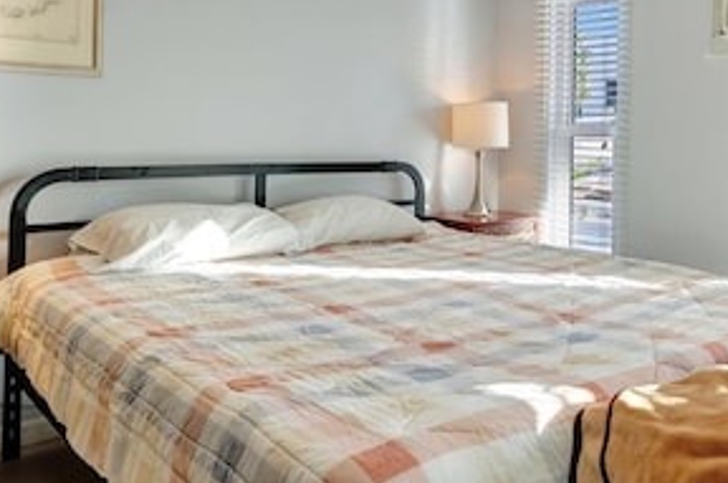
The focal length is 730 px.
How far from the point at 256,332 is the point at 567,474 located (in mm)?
891

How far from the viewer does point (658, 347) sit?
5.46ft

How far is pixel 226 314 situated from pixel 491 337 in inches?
28.3

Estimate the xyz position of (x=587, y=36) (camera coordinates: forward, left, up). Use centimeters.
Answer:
(380, -123, 113)

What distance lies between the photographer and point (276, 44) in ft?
11.4

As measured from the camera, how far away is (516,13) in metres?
4.12

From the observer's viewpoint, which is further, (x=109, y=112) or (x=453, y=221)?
(x=453, y=221)

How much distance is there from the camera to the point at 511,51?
4178mm

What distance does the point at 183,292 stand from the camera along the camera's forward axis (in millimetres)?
2354

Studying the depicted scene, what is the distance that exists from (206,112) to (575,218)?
2.01 meters

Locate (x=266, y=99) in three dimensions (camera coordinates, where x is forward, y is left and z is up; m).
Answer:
(3.48, 0.43, 0.67)

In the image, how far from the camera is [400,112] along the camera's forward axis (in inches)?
155

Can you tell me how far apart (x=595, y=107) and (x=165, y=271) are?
2344 millimetres

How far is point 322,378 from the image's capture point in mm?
1528

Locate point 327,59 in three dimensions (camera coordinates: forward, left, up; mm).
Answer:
(3638, 168, 911)

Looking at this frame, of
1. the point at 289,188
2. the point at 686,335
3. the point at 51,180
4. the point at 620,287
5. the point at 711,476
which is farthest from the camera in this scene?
the point at 289,188

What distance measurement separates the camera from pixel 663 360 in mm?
1578

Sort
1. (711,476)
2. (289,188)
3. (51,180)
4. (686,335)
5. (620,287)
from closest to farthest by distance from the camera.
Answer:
(711,476)
(686,335)
(620,287)
(51,180)
(289,188)

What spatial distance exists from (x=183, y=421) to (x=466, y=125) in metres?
2.76

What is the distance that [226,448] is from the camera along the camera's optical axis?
52.8 inches

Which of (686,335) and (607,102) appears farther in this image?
(607,102)

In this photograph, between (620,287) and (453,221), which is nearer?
(620,287)

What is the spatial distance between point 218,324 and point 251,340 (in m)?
0.18
